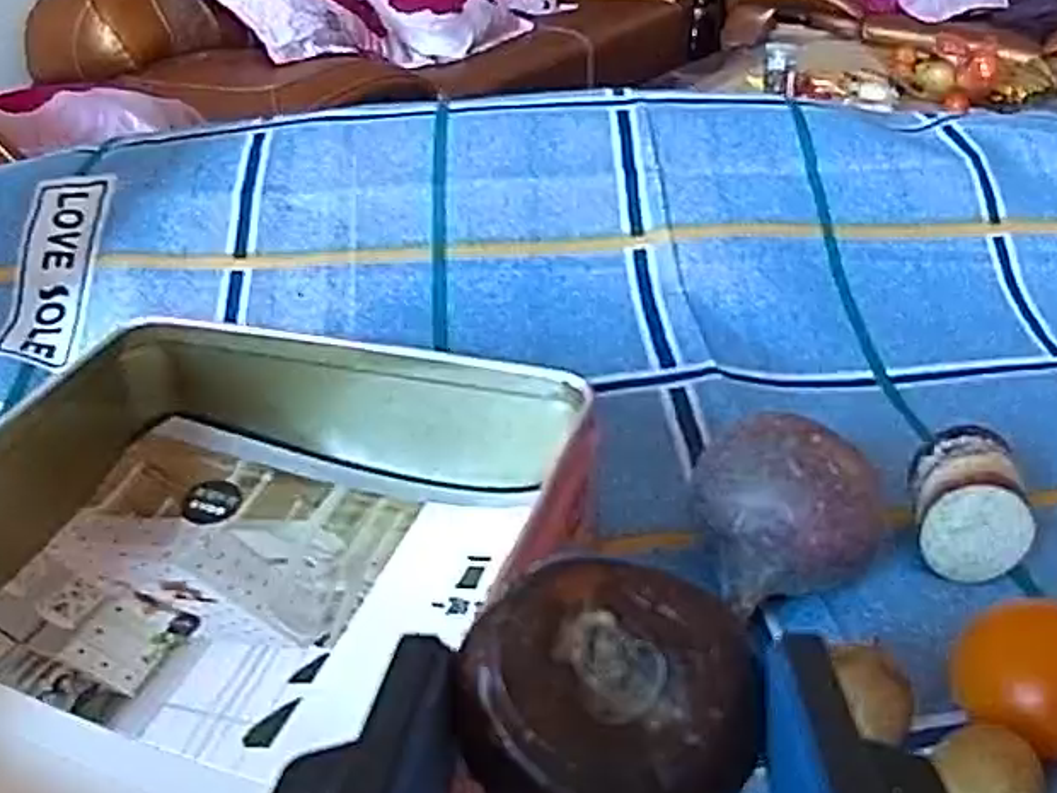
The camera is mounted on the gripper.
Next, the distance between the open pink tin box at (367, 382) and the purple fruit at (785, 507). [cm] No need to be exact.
roughly 12 centimeters
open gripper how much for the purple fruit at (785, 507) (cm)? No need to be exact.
Somewhere near 5 centimeters.
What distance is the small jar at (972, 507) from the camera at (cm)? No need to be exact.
I'd say 26 centimeters.
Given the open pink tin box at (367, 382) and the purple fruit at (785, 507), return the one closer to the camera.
Pretty sure it's the purple fruit.
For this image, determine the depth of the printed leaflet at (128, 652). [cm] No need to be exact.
About 23 centimeters from the camera.
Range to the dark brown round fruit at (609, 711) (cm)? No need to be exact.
Looks like 11 centimeters.
